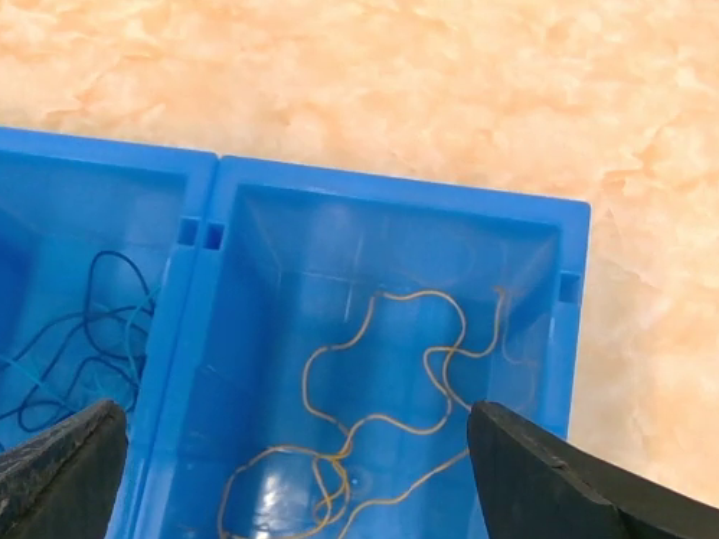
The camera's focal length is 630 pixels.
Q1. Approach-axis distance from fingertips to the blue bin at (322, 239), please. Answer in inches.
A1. 5.7

